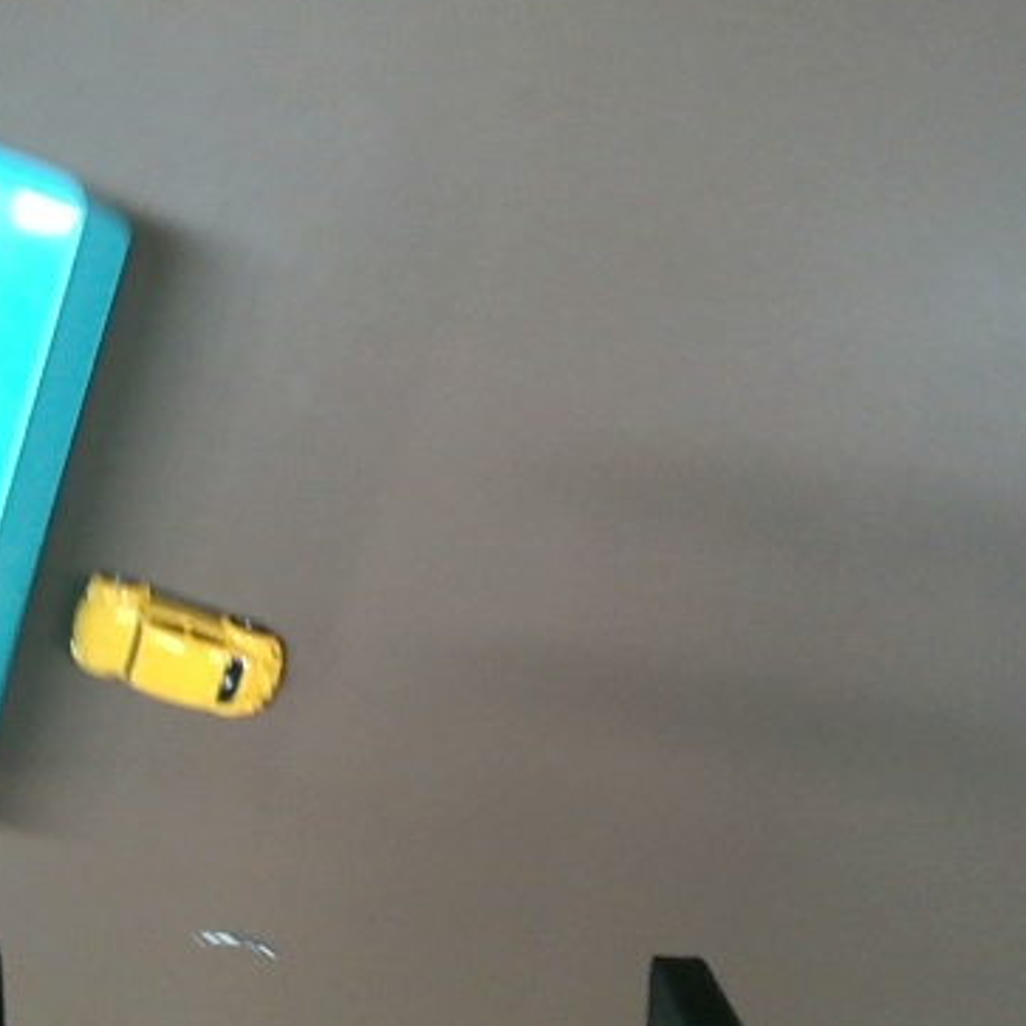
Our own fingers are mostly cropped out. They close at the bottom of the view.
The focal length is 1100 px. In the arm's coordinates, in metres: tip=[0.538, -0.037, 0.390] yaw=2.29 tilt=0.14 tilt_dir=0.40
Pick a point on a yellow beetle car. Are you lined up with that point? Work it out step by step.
Yellow beetle car: at (202, 659)
Spot straight below the gripper: (410, 551)
Offset right in the picture ≈ -0.102 m
Offset up in the picture ≈ -0.048 m
Picture right, in the arm's axes = (cos(yaw), sin(yaw)) = (cos(2.29), sin(2.29)) = (-0.659, 0.752)
Picture up, in the arm's axes = (-sin(yaw), cos(yaw)) = (-0.752, -0.659)
Move = offset right · picture right + offset up · picture up = -0.102 · (-0.659, 0.752) + (-0.048) · (-0.752, -0.659) = (0.103, -0.045) m
Target = tip + move = (0.538, -0.037) + (0.103, -0.045) = (0.641, -0.082) m
Distance to move = √(0.103² + (-0.045)²) = 0.112 m
Lined up (within 0.02 m)? 0.112 ≥ 0.02, so no
